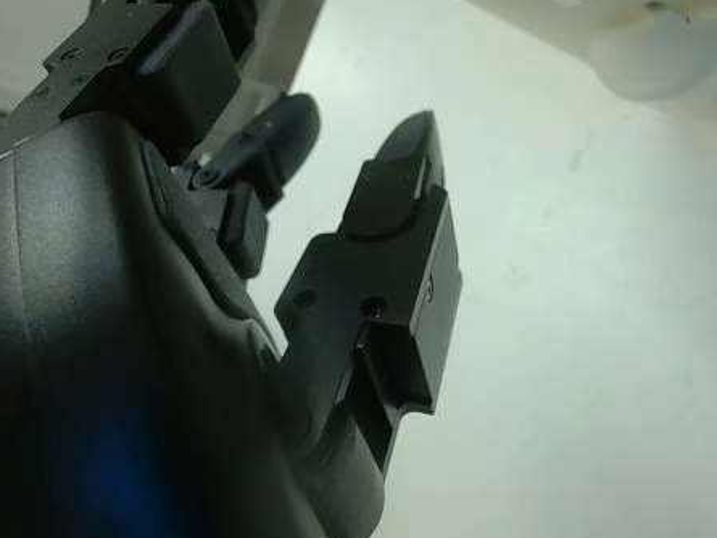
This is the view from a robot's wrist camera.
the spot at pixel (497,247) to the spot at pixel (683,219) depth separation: 6.4 cm
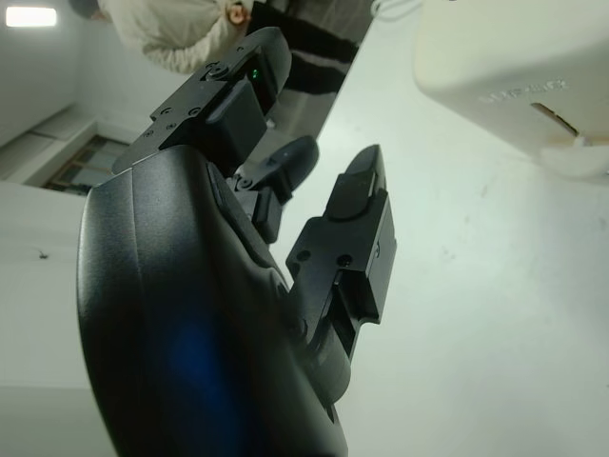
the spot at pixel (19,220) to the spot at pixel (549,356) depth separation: 184.5 cm
